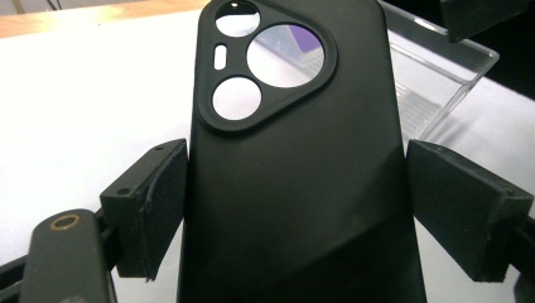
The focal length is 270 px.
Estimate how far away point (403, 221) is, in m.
0.083
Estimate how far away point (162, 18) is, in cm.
35.4
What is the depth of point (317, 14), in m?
0.107
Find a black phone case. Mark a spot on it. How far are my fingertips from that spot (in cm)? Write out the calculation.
Where the fingertips would meet: at (292, 167), depth ≈ 11.2 cm
Black phone case: at (299, 236), depth ≈ 8.0 cm
Forward = object depth − fingertip depth = 8.0 − 11.2 = -3.2 cm
Right of the fingertips ≈ -0.1 cm
Down from the fingertips ≈ 1.9 cm
Straight-line distance = √(forward² + right² + down²) = √((-3.2)² + (-0.1)² + 1.9²) = 3.7 cm
